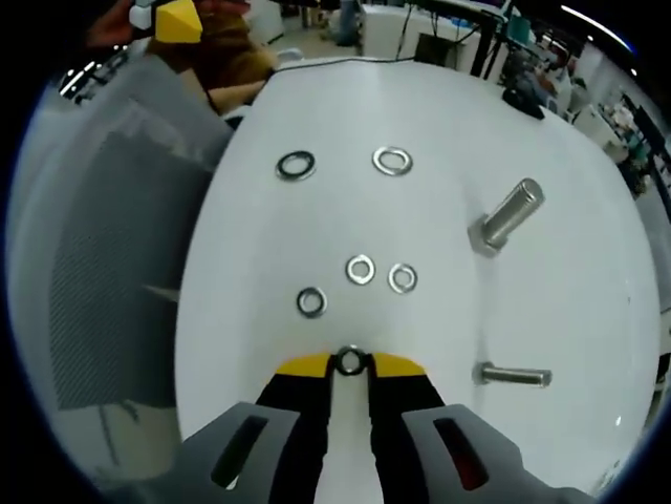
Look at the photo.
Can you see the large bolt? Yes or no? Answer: Yes
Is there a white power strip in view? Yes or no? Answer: No
